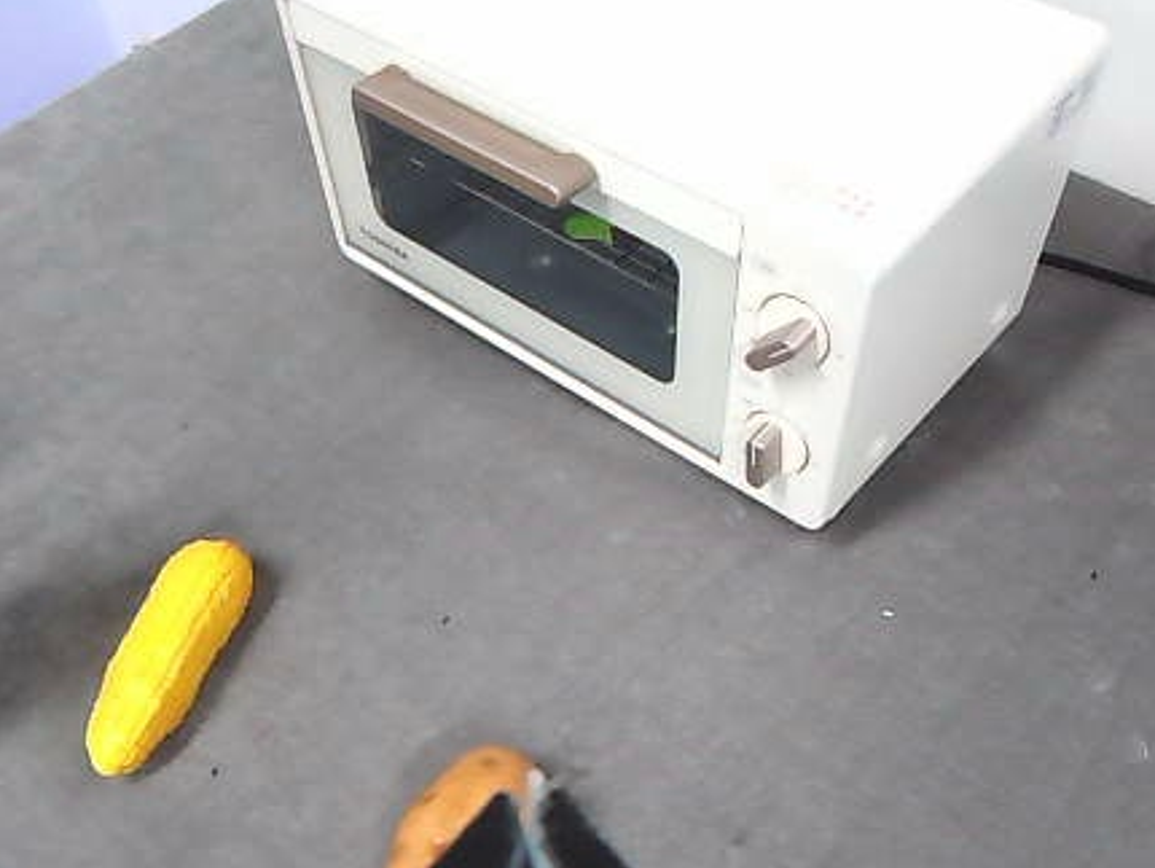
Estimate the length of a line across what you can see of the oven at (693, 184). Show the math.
True span ≈ 42.4 cm
Edges: (286, 41), (1024, 300)
Span in pixels = √((1024 - 286)² + (300 - 41)²) = 782 px
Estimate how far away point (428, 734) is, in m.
0.604
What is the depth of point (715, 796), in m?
0.577
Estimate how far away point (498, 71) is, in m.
0.571
